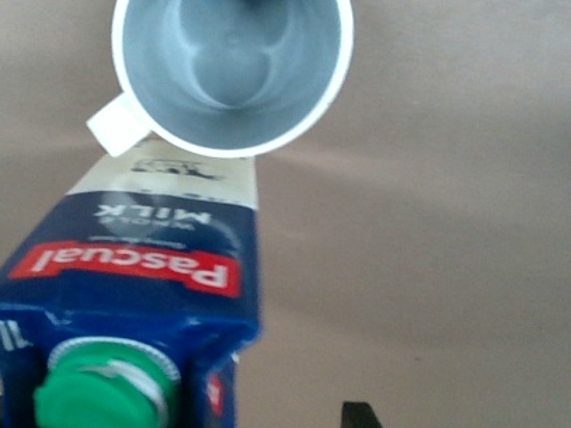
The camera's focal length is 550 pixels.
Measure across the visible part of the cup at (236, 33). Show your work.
True span ≈ 8.2 cm
Edge pixels: (111, 31), (352, 35)
Apparent span = sqrt((352 - 111)^2 + (35 - 31)^2) = 241 px
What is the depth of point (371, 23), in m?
0.272
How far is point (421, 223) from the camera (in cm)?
30.6
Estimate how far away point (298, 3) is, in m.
0.262
